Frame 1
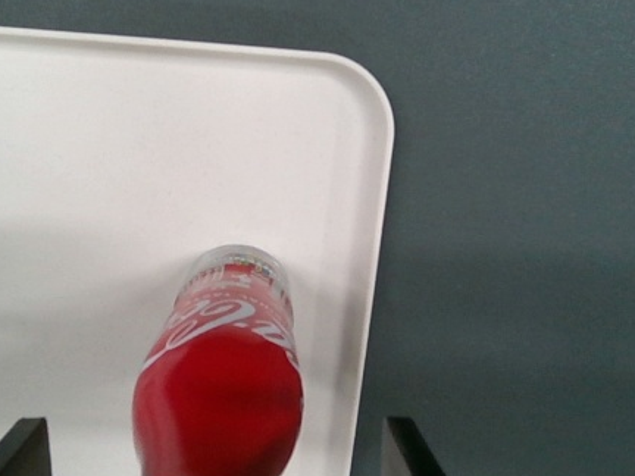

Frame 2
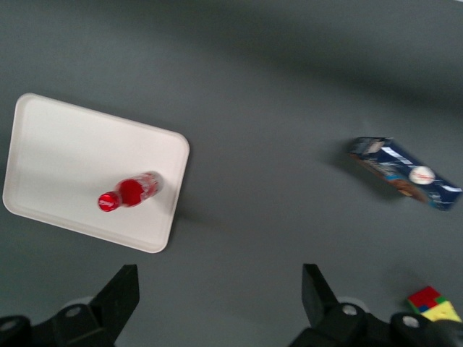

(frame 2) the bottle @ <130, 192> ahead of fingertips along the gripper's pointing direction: 297 millimetres
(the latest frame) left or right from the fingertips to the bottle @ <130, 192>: left
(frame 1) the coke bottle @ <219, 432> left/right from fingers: right: 4 millimetres
